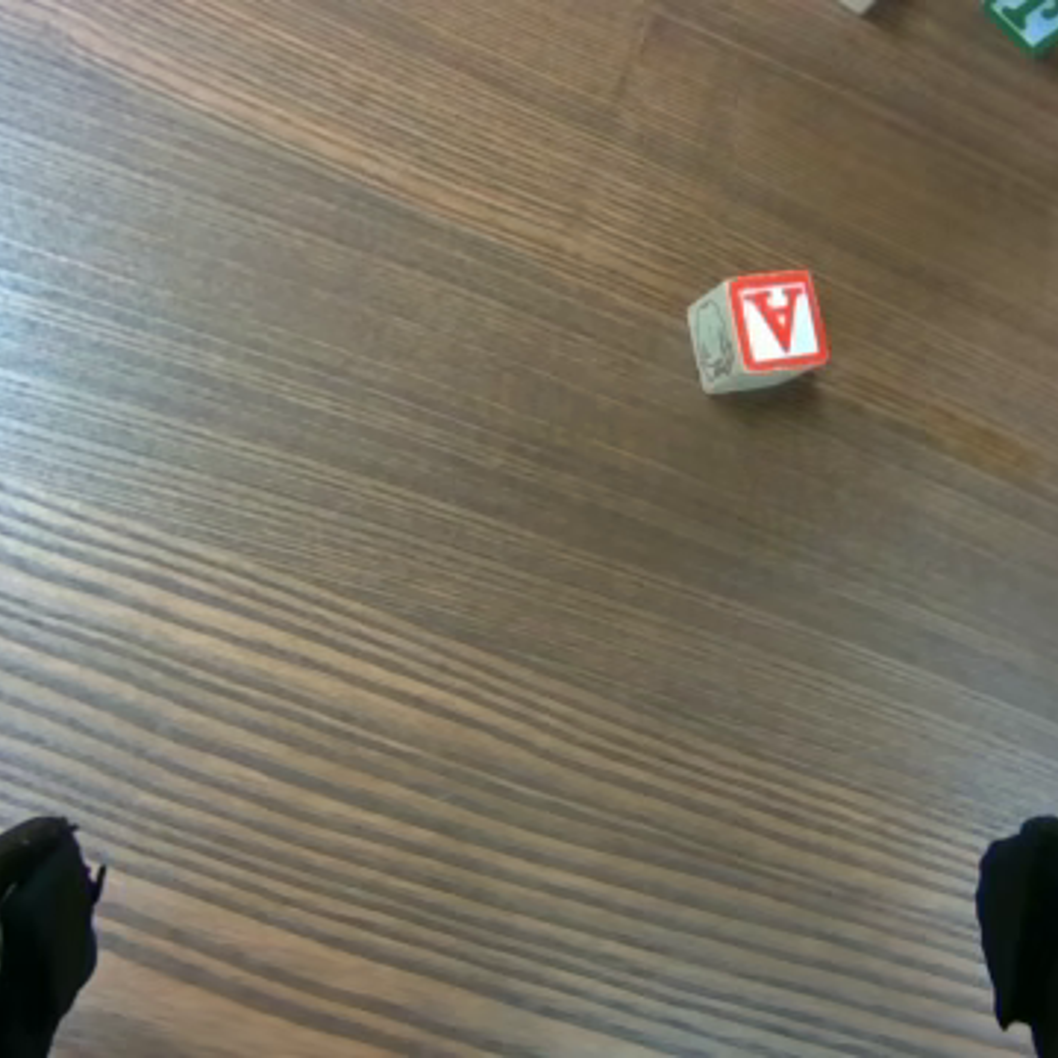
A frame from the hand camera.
> What's the depth of the cube at (756, 321) in this frame?
A. 11.2 inches
B. 7.8 inches
A
> Teleop here, how wide is the cube at (756, 321) so I can set the jaws?
A. 2.4 inches
B. 1.5 inches
B
